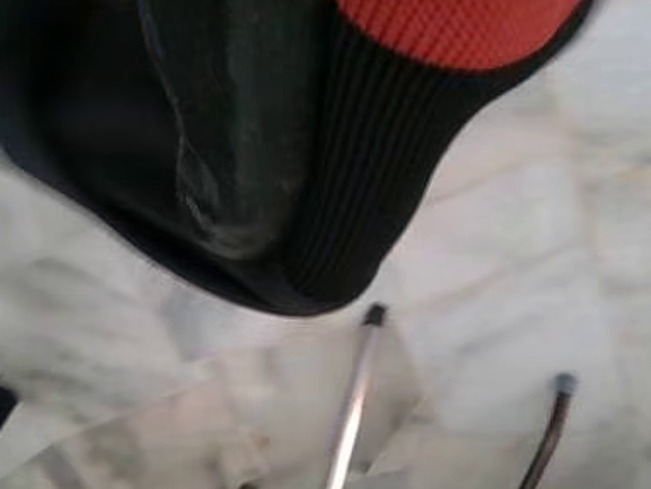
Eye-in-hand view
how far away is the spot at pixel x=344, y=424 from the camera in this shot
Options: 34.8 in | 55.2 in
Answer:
34.8 in
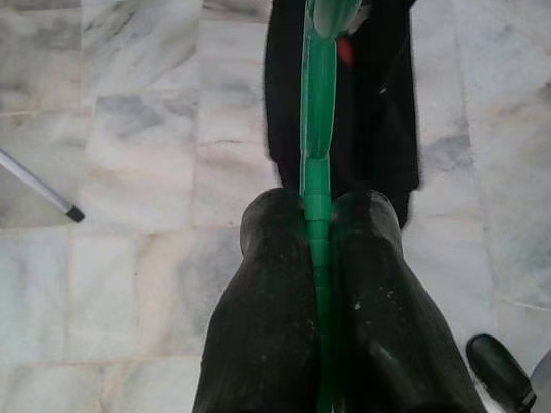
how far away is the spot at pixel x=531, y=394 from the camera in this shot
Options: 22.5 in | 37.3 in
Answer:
22.5 in
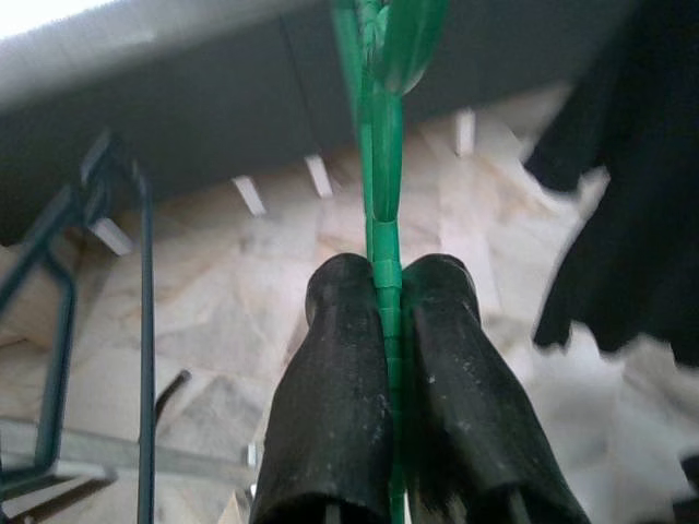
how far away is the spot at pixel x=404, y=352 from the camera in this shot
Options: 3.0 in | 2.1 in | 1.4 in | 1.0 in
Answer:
3.0 in
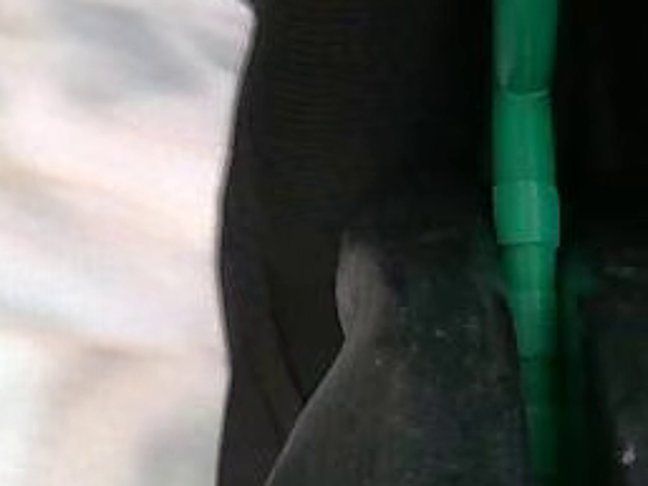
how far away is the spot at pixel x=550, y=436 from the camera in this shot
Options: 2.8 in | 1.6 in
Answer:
2.8 in
